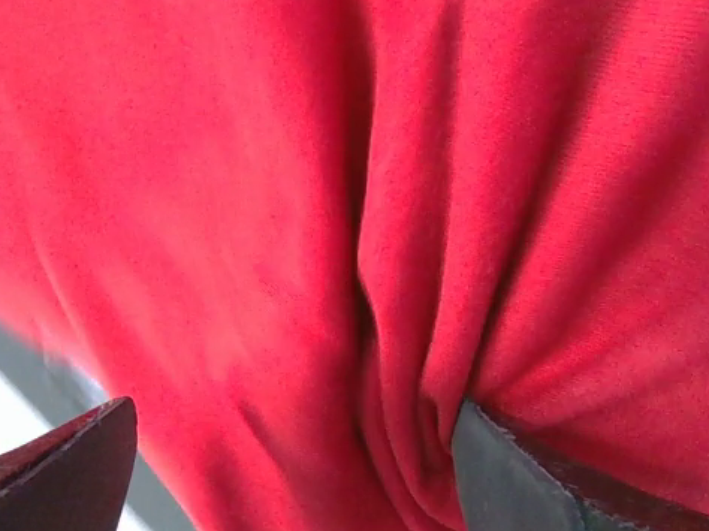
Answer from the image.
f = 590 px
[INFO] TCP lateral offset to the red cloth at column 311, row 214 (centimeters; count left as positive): -0.5
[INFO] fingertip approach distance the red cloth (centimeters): 3.0
